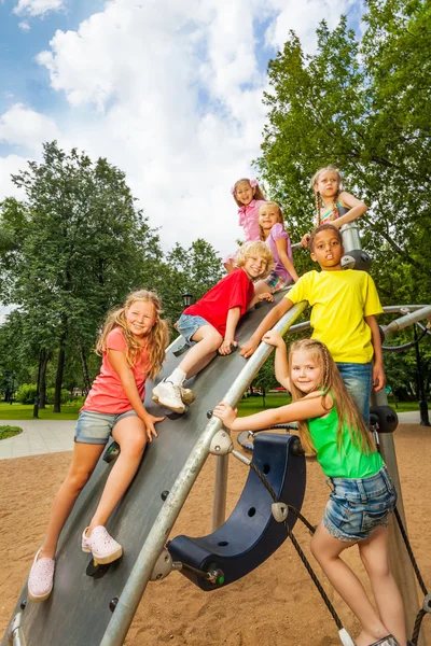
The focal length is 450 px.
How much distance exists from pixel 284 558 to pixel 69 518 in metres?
3.52

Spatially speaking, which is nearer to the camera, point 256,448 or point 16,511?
point 256,448

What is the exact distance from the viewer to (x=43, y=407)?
2953 cm

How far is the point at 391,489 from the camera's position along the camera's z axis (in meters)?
1.92

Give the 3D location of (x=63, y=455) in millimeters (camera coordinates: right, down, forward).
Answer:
(-3907, 3410, 11492)

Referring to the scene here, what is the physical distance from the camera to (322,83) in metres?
12.0

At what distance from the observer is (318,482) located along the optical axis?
29.7 feet

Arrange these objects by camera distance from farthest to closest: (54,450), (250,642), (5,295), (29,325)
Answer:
1. (5,295)
2. (29,325)
3. (54,450)
4. (250,642)

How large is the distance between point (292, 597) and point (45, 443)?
11.3 meters

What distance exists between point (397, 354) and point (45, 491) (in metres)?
23.1

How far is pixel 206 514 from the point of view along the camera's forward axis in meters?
6.91

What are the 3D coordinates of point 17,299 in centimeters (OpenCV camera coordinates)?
(-950, -111, 2155)

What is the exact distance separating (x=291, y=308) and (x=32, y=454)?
11077 mm

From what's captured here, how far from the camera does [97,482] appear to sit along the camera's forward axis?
2.59 m

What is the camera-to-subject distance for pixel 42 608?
2.09 meters

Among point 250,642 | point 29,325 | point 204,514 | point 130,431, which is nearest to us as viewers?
point 130,431

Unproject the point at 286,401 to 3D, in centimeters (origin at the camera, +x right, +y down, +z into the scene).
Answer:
(574, 636, 3650)

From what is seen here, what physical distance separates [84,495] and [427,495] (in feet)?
23.0

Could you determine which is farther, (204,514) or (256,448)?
(204,514)

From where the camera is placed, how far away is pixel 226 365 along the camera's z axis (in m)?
2.63

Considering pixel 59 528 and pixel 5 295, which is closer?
pixel 59 528

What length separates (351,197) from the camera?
3.17 m

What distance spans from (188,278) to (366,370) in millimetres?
25244
